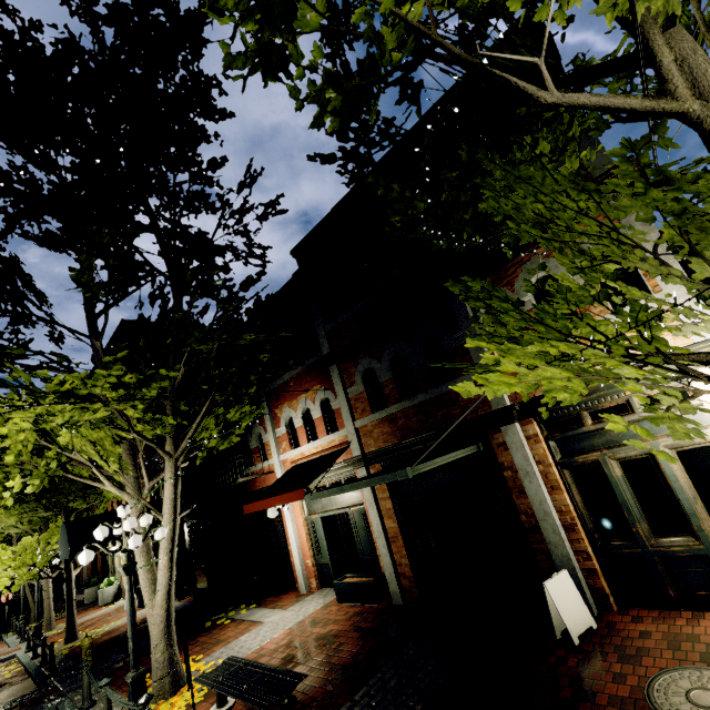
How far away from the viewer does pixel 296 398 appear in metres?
11.9

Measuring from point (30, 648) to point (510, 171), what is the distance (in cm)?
2207

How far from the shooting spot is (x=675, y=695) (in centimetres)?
370

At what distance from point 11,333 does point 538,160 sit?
12276 mm

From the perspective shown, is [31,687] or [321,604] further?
[31,687]

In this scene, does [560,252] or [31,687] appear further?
[31,687]

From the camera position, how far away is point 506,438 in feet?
21.4

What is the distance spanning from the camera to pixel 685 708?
3521mm

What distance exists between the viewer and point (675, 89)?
2252 mm

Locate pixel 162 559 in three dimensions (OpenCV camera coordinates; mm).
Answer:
(-4107, 4367, 7574)

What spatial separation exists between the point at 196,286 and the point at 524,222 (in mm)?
5628

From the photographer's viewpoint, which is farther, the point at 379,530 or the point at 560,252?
the point at 379,530

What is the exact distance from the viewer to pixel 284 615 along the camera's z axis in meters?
9.59

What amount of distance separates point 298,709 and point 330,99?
305 inches

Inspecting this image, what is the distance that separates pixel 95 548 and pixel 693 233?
1709cm

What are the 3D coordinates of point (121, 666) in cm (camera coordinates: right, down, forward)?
(-625, 833, 951)

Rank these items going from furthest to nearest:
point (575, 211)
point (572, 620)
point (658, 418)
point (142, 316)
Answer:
point (142, 316)
point (572, 620)
point (575, 211)
point (658, 418)

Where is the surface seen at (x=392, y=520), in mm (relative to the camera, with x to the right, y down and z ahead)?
(892, 3982, 8523)

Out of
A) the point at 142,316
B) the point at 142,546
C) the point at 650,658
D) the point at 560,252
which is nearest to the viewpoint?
the point at 560,252

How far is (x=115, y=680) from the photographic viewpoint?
28.4ft

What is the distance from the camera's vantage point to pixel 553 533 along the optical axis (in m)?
5.95

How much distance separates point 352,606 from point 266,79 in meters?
10.4

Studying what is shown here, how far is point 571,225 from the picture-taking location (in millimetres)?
2611
